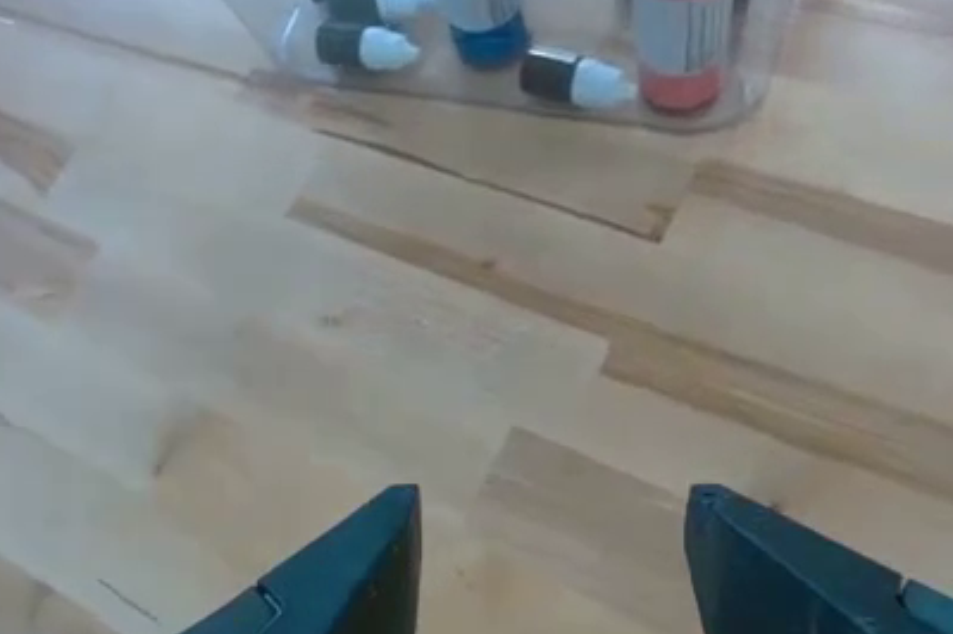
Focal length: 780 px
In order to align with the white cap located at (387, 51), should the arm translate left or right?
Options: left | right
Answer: left
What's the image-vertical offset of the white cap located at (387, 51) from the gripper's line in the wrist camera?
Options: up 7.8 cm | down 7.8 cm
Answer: up 7.8 cm
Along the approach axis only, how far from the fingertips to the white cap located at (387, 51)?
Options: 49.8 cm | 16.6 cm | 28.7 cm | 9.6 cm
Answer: 28.7 cm
